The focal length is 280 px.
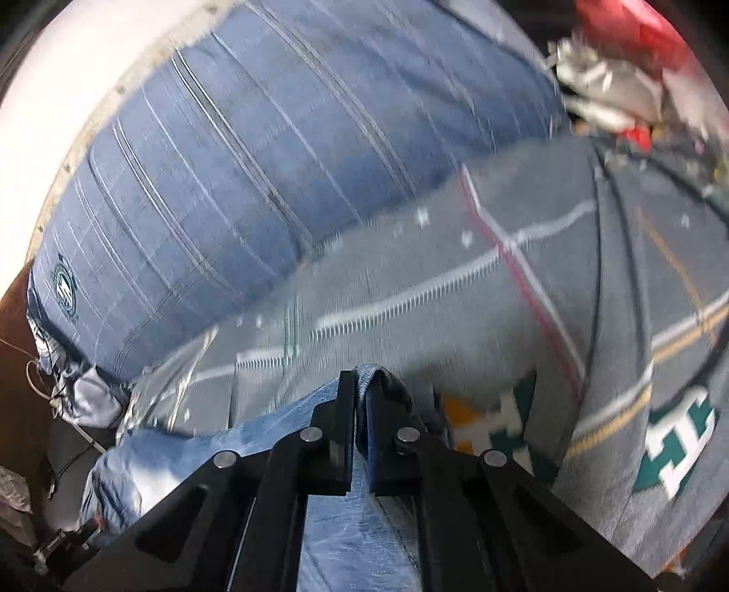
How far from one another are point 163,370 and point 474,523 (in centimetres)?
58.4

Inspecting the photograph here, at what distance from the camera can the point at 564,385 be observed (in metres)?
0.14

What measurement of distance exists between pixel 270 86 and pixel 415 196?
0.26 m

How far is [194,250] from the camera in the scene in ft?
1.25

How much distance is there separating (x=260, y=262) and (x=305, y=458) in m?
0.37

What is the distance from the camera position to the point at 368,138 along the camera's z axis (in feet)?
1.05

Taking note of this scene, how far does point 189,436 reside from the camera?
280mm

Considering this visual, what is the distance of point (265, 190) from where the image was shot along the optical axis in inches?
13.74

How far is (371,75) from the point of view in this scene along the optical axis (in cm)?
28.1

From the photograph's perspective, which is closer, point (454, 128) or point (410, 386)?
point (410, 386)

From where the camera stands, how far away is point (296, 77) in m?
0.28

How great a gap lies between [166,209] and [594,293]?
1.766 ft

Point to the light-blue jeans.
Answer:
(337, 523)

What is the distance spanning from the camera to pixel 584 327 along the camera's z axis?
15.4 centimetres

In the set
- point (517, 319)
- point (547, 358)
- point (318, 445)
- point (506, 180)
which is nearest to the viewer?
point (318, 445)

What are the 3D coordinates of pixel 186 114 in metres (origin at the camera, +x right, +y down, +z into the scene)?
(-0.257, -0.285, 0.287)

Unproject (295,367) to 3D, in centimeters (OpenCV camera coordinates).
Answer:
(-6.2, 6.0, 26.8)
